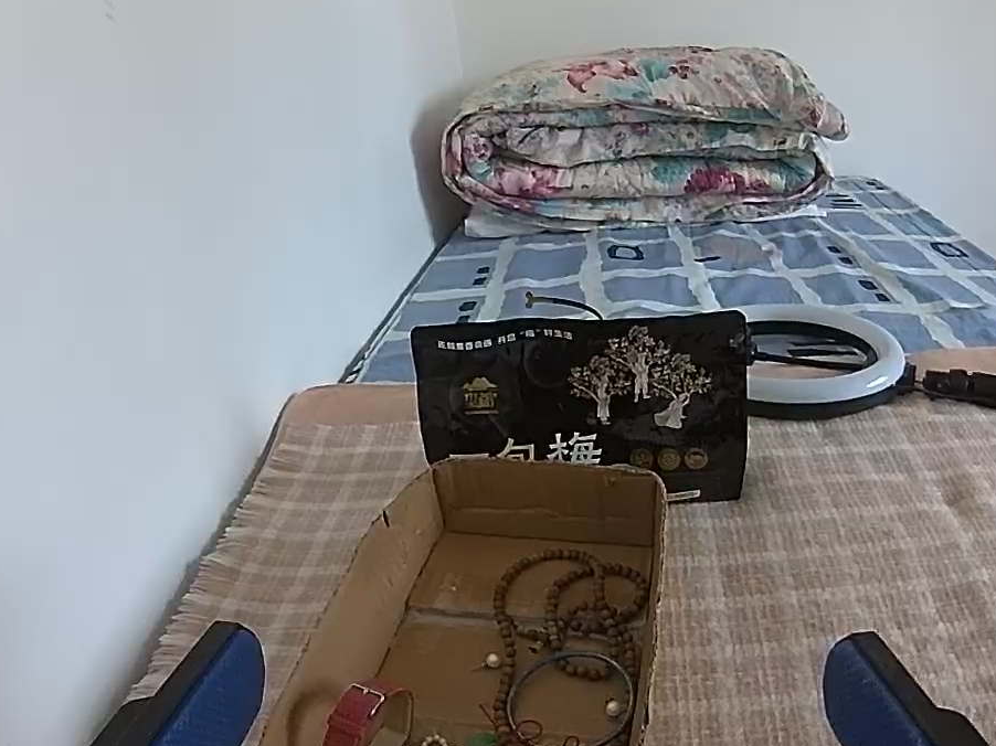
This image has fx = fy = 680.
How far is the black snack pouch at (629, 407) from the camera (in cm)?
48.8
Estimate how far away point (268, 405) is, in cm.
64.6
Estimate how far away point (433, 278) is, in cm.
108.9
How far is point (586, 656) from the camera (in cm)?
37.9
